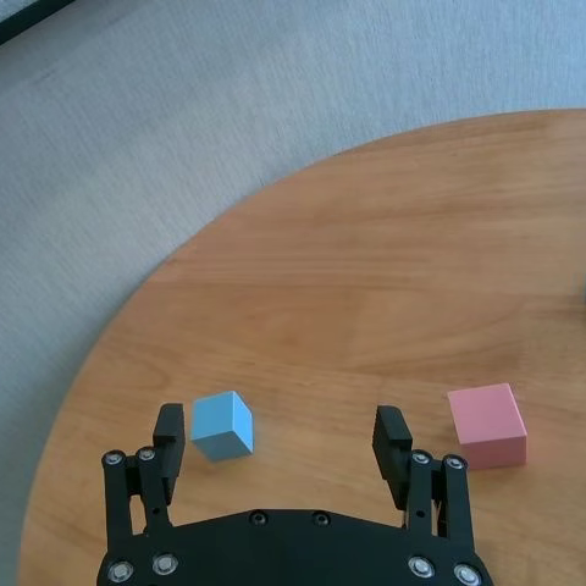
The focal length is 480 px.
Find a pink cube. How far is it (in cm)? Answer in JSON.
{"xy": [488, 426], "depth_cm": 23.1}
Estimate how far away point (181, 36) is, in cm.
43.6
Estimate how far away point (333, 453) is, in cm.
28.6
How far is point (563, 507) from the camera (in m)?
0.221
